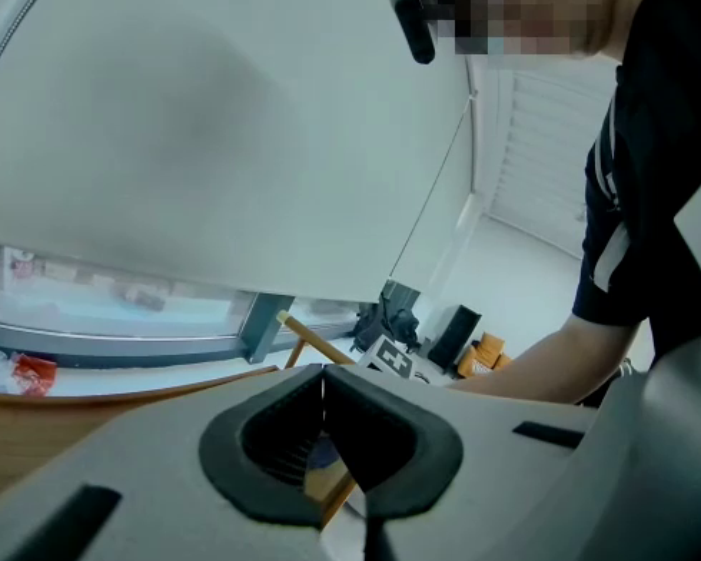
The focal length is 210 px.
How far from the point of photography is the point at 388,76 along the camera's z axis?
574 mm

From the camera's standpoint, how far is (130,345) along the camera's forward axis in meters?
0.447

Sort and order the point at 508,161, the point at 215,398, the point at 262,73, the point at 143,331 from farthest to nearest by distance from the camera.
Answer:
the point at 508,161 → the point at 143,331 → the point at 262,73 → the point at 215,398

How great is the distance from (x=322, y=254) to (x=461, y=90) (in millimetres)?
1581

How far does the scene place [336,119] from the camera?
20.18 inches

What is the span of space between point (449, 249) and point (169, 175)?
3.263 metres

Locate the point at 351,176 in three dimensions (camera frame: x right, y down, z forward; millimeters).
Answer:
(8, -349, 681)

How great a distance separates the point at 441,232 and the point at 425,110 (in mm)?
1393

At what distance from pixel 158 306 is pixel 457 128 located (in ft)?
6.810

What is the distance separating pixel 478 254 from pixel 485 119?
2.296m

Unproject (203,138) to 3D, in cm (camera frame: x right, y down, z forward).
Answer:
(-26.8, -26.3, 29.4)

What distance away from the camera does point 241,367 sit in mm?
755

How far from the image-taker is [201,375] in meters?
0.597

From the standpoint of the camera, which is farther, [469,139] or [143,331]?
[469,139]

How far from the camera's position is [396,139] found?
0.788 metres

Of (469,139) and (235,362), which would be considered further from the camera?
(469,139)

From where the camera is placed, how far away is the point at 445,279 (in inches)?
118.10

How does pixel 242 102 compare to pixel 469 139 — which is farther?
pixel 469 139

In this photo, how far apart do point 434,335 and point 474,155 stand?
2775mm

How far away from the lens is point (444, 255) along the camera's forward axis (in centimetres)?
302.8

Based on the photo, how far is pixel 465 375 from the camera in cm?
314.3

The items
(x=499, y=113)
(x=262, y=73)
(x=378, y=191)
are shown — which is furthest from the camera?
(x=499, y=113)

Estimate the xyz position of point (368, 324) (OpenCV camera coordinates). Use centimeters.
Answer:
(13.2, 31.7, 157.5)
